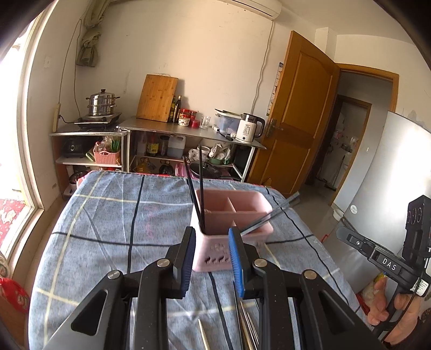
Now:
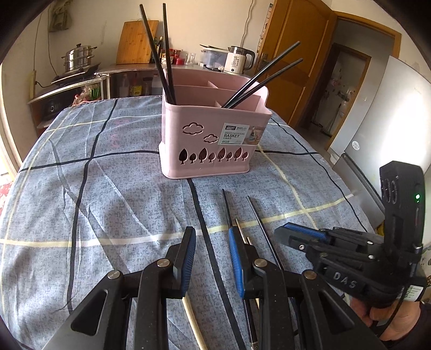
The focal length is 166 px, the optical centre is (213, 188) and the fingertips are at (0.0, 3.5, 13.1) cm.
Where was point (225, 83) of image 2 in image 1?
[241, 200]
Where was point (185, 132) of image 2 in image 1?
[211, 248]
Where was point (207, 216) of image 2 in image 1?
[222, 300]
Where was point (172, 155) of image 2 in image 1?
[200, 259]
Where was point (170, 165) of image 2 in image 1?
[197, 264]
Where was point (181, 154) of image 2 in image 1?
[206, 259]
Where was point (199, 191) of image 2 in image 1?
[217, 282]
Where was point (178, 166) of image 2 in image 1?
[203, 264]
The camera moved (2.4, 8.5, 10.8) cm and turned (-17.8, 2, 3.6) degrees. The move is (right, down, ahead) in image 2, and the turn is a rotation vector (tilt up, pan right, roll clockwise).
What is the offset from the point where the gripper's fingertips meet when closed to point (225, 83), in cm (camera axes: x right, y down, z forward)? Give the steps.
Same point in image 1: (241, 200)
Lens distortion: too large to triangulate
Estimated depth: about 23.4 cm
Right of the camera: about 2.0 cm
Down from the camera: about -17.4 cm
From the fingertips = (right, down, depth) - fingertips = (2.0, -17.4, 23.4) - (0.0, 3.5, 13.1) = (2.0, -20.9, 10.3) cm
Between the fingers? no
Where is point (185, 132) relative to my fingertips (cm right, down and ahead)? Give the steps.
Same point in image 1: (211, 248)
Lens distortion: too large to triangulate
Estimated depth: about 19.0 cm
Right of the camera: about -3.4 cm
Down from the camera: about -6.7 cm
From the fingertips = (right, down, depth) - fingertips = (-3.4, -6.7, 19.0) - (0.0, 3.5, 13.1) = (-3.4, -10.2, 5.9) cm
Between the fingers? no
